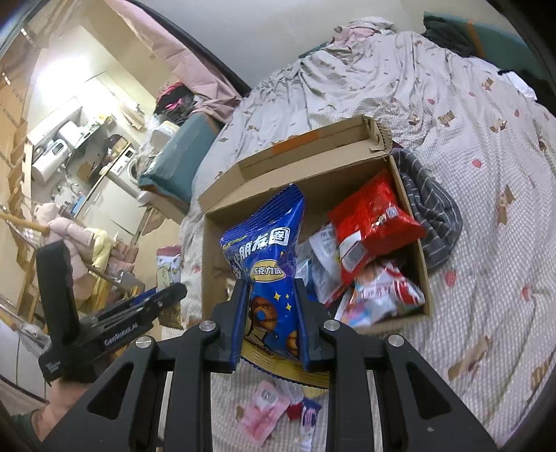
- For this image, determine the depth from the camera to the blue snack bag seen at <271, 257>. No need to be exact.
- roughly 11 centimetres
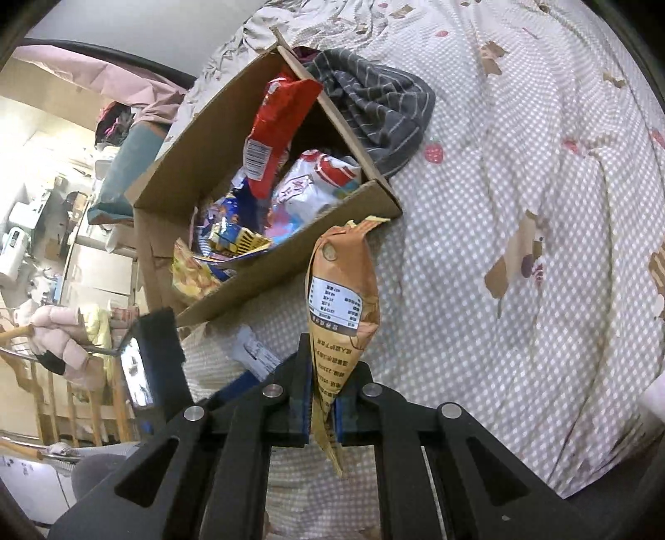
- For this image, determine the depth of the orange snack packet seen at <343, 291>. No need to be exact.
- roughly 8 centimetres
